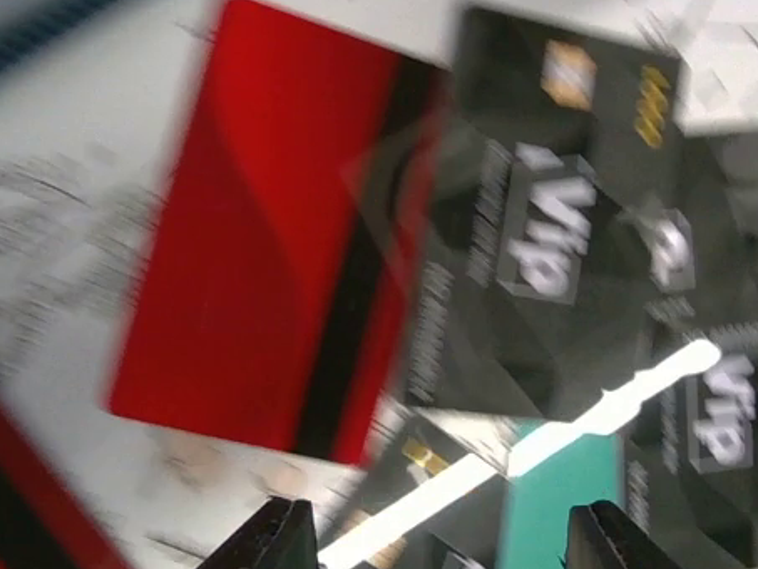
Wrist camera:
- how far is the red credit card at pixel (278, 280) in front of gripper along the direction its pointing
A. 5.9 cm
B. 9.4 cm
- A. 5.9 cm
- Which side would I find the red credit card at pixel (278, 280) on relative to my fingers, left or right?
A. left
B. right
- A. left
